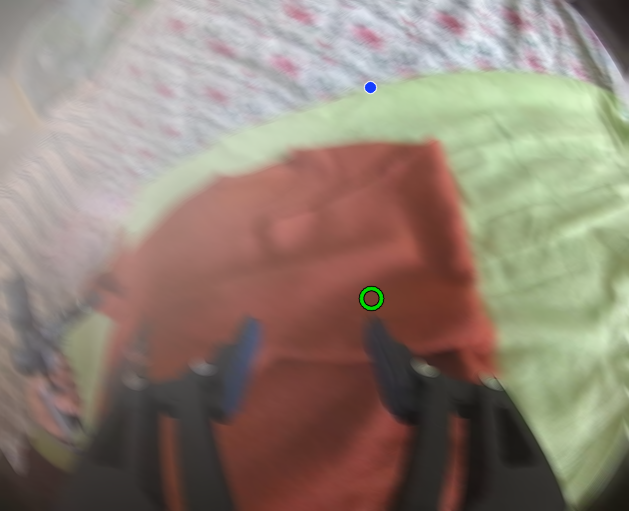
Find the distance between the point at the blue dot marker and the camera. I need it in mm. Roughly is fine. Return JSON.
{"answer_mm": 291}
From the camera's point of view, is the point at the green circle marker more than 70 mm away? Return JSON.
{"answer": true}
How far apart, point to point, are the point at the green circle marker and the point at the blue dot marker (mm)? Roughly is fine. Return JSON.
{"answer_mm": 318}
